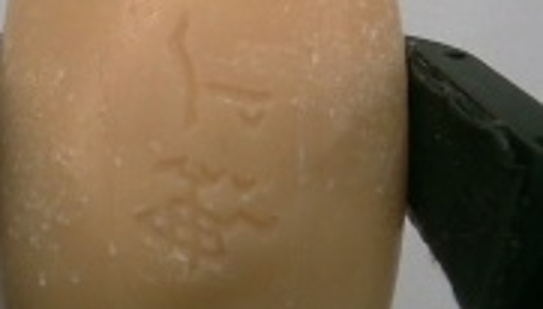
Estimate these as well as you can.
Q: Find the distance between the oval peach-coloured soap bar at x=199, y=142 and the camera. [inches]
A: ~3.1 inches.
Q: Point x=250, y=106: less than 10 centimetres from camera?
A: Yes.
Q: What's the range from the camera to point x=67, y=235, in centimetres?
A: ~7.8 centimetres.
